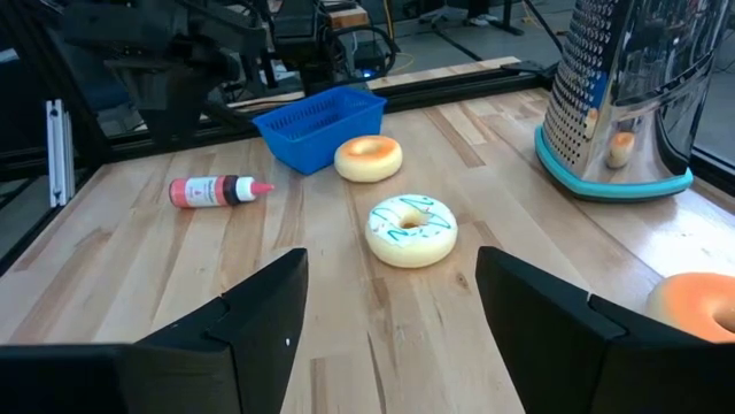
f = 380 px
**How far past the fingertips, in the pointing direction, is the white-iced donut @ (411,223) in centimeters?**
22.0 centimeters

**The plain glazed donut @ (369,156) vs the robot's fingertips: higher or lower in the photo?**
higher

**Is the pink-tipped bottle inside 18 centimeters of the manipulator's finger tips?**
no

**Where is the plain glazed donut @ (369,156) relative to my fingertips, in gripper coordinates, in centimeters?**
left: 0.6 centimeters, down: 4.5 centimeters, forward: 33.1 centimeters

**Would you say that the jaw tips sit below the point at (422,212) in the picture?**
yes

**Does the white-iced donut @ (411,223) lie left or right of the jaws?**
right

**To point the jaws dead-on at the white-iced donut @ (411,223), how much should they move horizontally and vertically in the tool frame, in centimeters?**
right: 3.2 centimeters, down: 8.1 centimeters

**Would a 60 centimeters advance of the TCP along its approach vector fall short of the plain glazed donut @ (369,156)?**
no

